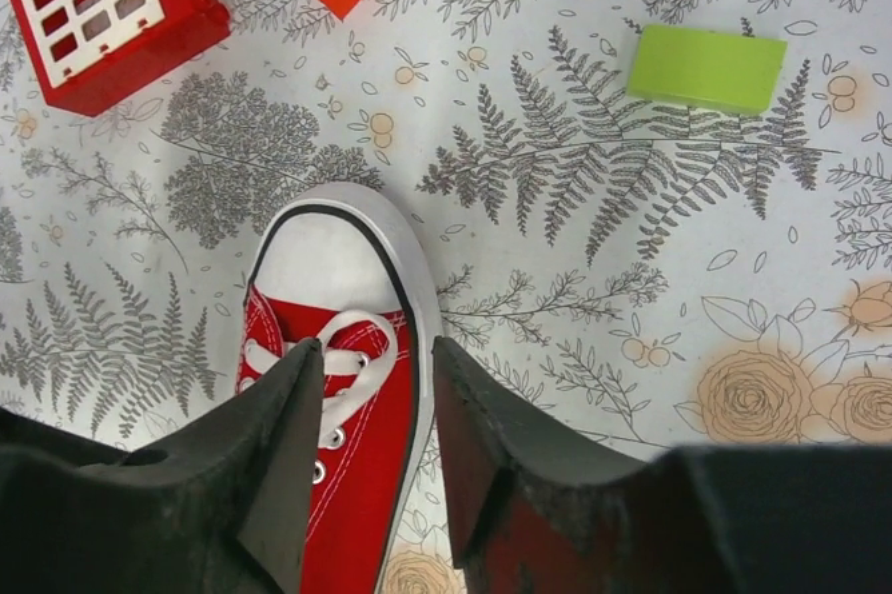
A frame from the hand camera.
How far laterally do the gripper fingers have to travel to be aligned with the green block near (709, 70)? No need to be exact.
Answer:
right: 13 centimeters
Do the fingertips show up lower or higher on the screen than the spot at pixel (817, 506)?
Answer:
higher
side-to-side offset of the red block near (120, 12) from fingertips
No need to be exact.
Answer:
left: 12 centimeters
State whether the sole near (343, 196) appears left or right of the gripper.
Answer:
left
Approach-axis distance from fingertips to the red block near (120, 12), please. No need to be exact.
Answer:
19 centimeters
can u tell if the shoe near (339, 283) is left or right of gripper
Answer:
left
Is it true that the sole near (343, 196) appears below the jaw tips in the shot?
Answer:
no
